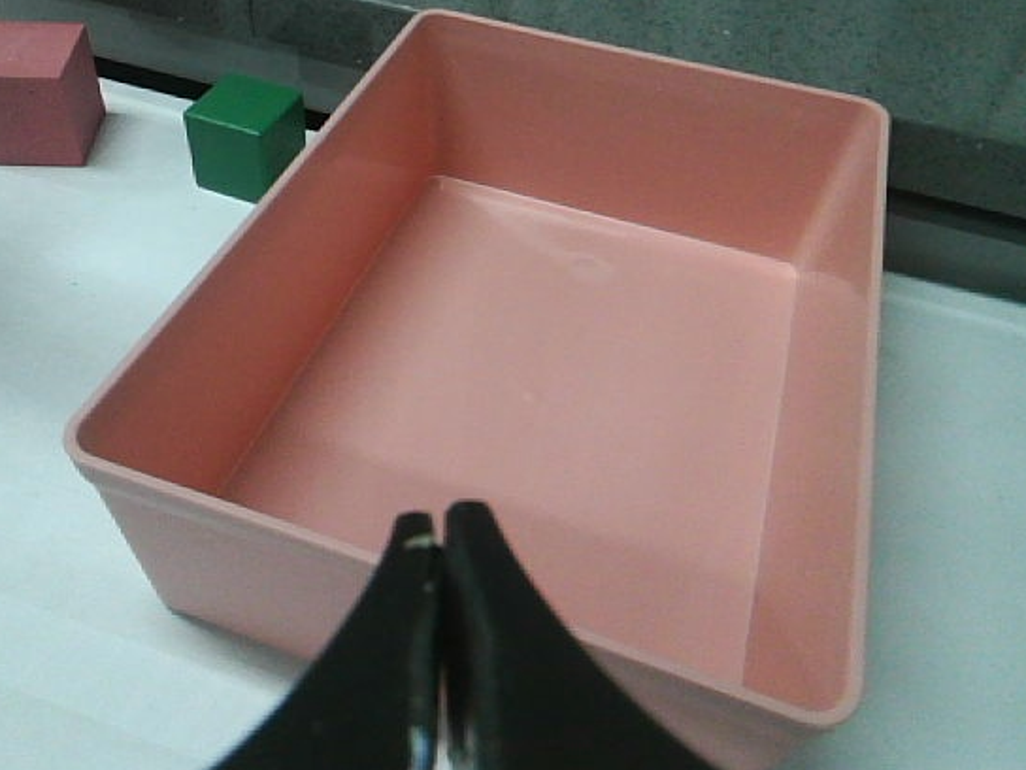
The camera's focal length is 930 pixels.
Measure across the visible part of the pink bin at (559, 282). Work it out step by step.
Real size ≈ 23.8 cm
Opposite edges: (174, 304), (870, 452)
Apparent size = sqrt((870 - 174)^2 + (452 - 304)^2) = 712 px
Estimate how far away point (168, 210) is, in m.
0.526
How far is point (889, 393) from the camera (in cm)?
45.4
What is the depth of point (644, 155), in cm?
50.1
